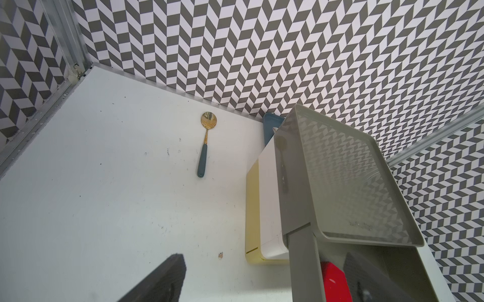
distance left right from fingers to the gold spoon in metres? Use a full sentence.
The lateral move that lines the hand up with the gold spoon is 0.131 m to the left.
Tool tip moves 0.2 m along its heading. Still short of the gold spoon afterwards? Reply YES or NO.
YES
